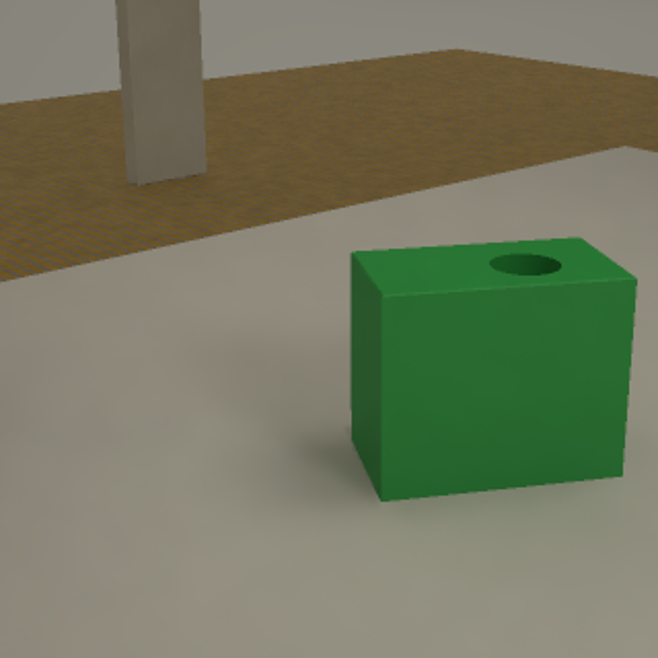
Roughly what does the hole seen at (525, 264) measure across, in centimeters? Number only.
2.1
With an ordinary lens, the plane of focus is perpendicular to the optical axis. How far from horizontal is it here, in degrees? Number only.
69
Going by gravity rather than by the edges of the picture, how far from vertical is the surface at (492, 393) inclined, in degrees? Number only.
0
